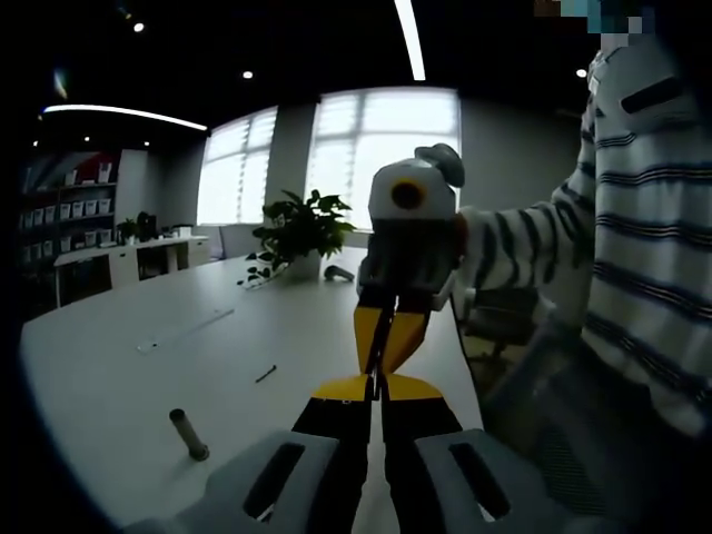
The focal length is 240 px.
Are the camera and the tabletop at pixel 265,375 separated by more than 40 cm? No.
Distance of the surface at 213,249 from the lens (centimetres)? A rough figure will do. Around 323 cm.
is the surface at 362,199 more distant from the lens than the surface at 393,389 Yes.
Could you tell me how far apart the surface at 393,389 and the tabletop at pixel 265,375 really are (centimetres)? A rough figure will do. Around 31 cm.
what is distance of the surface at 562,376 to the camera
I need it in centimetres. A rough figure will do. Around 20 cm.
